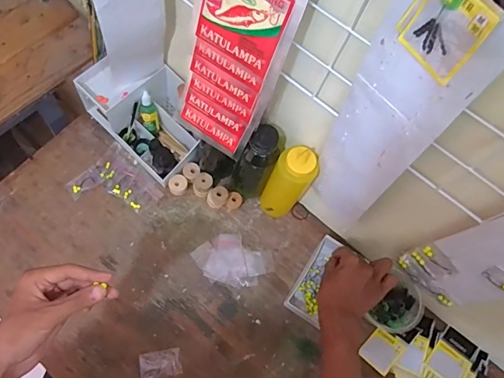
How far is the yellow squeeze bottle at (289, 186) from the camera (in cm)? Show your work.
Edge pixels: (308, 147), (269, 216)
Actual size ≈ 13.0 cm
Size in the image = √((308 - 269)² + (216 - 147)²) = 79 px
Focal length ≈ 410 px
Depth = focal length · actual size / size in the image = 410 · 13.0 / 79 = 67.5 cm
